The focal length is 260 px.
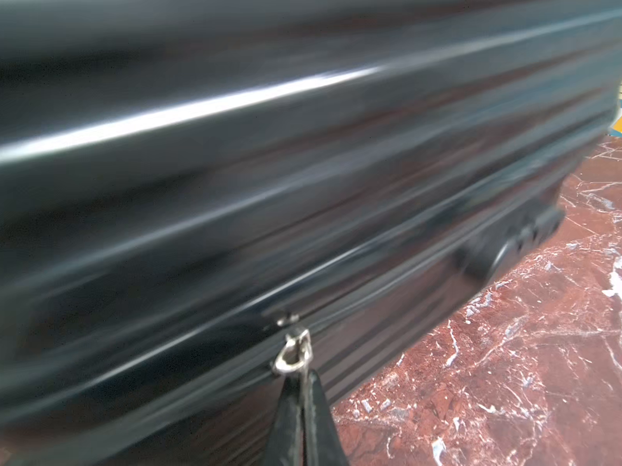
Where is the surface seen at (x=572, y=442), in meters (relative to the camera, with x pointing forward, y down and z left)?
(0.151, 0.109, -0.145)

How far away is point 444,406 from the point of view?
169mm

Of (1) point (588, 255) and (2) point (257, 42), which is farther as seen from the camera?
(1) point (588, 255)

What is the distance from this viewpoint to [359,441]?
159mm

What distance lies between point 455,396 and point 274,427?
0.16m

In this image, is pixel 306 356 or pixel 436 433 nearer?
pixel 306 356

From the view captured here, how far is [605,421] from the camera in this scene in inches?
6.14

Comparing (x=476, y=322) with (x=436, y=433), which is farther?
(x=476, y=322)

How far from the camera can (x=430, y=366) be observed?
18.8 cm

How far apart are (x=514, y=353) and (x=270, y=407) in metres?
0.18

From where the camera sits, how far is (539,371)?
0.18m

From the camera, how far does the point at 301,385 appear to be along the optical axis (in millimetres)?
81

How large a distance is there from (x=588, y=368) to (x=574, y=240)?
0.14 m

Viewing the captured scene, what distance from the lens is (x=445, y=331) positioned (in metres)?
0.21

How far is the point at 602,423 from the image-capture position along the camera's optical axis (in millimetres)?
156

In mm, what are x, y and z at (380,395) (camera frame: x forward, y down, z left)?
(177, 102, -46)

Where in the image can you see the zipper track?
(394, 278)

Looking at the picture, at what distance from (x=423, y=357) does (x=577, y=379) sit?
0.302 ft
